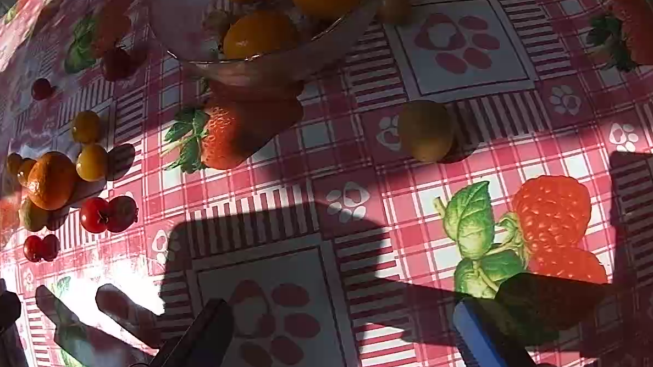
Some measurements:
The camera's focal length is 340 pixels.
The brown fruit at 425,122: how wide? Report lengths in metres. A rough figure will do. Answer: It's about 0.02 metres across.
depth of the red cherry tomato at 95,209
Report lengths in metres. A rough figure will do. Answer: I'd estimate 0.15 metres.
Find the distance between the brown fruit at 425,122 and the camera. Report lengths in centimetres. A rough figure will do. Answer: Maybe 13 centimetres.
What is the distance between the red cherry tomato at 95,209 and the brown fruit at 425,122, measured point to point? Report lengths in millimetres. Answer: About 178 millimetres apart.
